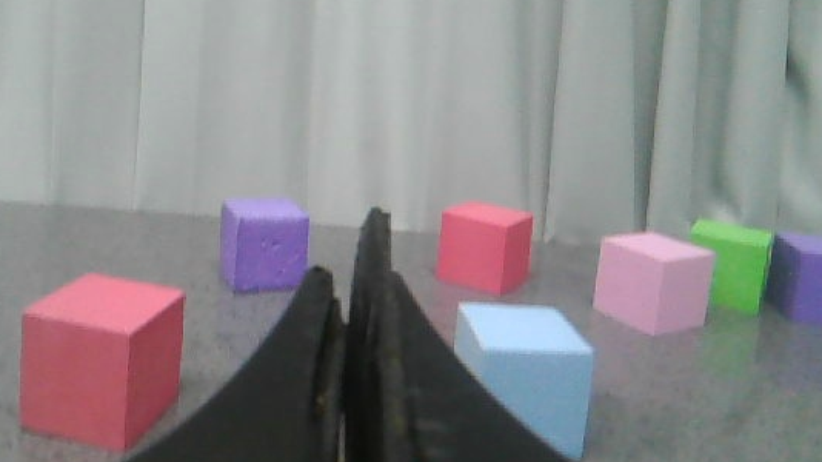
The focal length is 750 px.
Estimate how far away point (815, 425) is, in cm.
45.6
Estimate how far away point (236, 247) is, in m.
0.587
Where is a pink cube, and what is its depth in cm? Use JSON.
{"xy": [100, 359], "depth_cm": 36.9}
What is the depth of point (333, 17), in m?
0.793
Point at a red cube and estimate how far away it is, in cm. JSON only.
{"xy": [484, 251], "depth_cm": 64.0}
